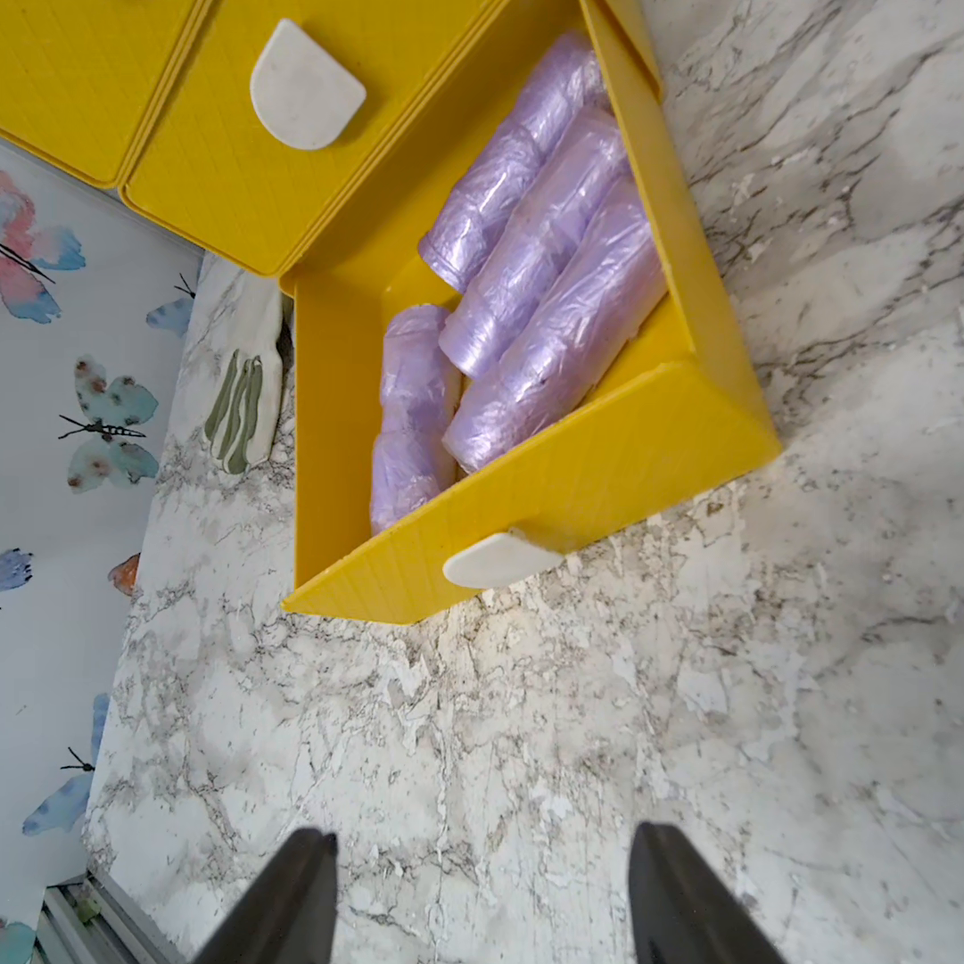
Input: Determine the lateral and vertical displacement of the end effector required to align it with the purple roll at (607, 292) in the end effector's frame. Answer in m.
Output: Right: 0.046 meters and up: 0.063 meters.
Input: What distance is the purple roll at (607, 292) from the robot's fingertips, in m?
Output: Approximately 0.170 meters.
